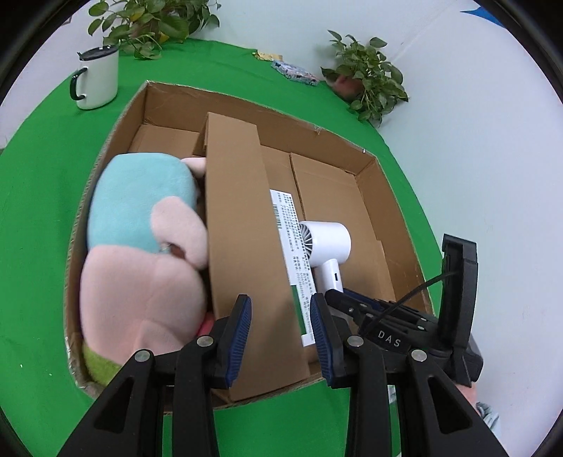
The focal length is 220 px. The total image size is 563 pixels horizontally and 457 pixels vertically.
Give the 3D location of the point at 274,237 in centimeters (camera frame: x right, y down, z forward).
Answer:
(-0.7, -0.6, 17.2)

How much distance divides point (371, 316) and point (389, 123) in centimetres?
97.6

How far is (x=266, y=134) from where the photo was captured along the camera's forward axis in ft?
1.075

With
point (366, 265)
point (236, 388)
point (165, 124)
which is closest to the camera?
point (236, 388)

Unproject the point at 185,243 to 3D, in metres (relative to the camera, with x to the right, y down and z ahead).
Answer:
(-0.061, -0.001, 0.126)

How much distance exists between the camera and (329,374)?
67 millimetres

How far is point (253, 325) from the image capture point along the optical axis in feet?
0.426

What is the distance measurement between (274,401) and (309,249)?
0.586 ft

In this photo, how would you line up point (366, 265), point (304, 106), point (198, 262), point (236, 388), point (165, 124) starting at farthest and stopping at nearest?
point (304, 106) > point (366, 265) > point (165, 124) > point (198, 262) > point (236, 388)

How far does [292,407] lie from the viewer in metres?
0.195

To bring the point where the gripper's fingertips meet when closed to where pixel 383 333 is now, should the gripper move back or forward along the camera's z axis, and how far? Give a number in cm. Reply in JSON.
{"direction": "forward", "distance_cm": 2.4}

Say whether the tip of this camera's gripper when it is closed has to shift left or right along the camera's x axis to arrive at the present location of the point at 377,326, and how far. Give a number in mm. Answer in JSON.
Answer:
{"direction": "right", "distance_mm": 80}

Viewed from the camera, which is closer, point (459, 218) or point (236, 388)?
point (236, 388)

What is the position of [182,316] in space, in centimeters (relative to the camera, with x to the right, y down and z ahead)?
(-5.8, 4.1, 11.0)

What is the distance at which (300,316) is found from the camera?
203mm

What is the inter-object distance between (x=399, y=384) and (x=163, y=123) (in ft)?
1.278

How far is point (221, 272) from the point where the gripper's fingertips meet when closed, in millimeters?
42

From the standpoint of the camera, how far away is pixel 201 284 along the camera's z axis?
0.126 metres

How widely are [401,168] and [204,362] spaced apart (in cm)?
94.7

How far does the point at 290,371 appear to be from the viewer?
5.06 inches

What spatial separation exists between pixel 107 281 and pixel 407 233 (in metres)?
0.408

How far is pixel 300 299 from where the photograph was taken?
211mm

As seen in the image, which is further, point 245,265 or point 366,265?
point 366,265

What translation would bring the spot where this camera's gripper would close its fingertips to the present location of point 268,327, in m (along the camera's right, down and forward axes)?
(-0.009, 0.020, 0.005)

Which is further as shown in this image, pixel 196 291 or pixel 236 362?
pixel 196 291

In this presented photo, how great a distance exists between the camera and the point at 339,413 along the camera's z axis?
0.214 meters

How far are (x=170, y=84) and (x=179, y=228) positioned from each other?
24.5 centimetres
